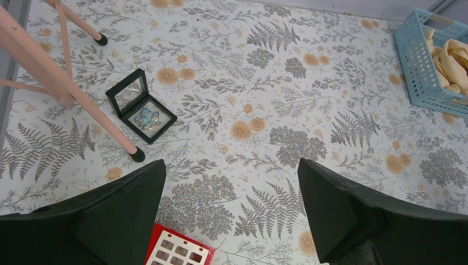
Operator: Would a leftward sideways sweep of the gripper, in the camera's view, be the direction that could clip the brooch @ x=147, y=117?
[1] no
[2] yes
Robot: 2
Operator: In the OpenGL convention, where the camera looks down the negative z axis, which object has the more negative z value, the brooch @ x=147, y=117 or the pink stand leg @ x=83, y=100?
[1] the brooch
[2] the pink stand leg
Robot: 1
